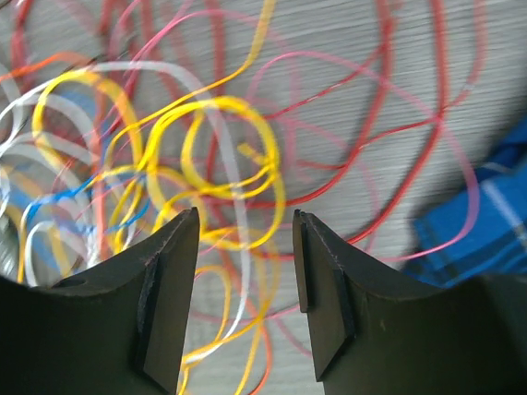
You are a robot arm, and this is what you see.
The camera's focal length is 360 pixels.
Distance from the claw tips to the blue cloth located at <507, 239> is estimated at 12.9 centimeters.
